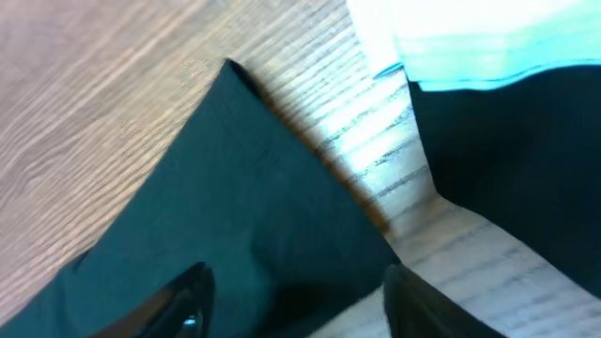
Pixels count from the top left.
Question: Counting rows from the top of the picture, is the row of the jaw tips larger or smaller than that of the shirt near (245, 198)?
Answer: The row number is larger for the jaw tips.

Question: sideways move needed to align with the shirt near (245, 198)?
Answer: Roughly 2.4 centimeters left for the shirt near (245, 198).

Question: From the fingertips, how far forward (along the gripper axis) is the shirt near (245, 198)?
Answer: Close to 5.1 centimeters.

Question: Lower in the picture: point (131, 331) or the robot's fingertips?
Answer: In the picture, point (131, 331) appears lower than the robot's fingertips.

